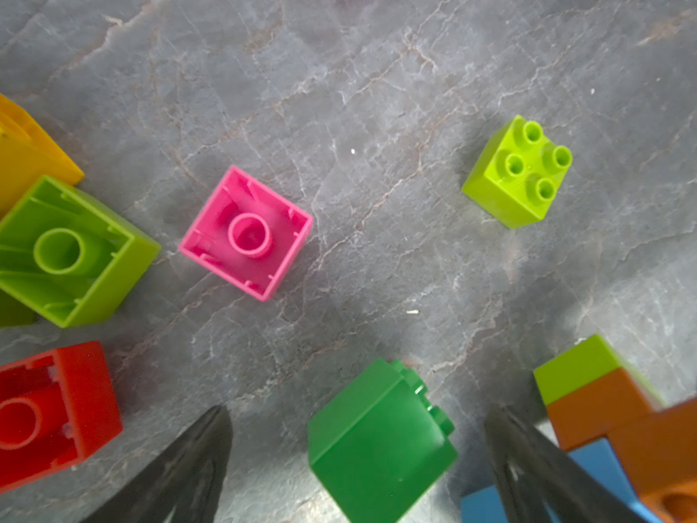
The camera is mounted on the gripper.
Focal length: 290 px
**Which gripper-frame move puts the fingers right at the pink brick near x=244, y=238?**
41 millimeters left; 47 millimeters up; 36 millimeters forward

**From the wrist camera view, how far is the green square lego brick near x=517, y=175 from the fingertips?**
about 107 millimeters

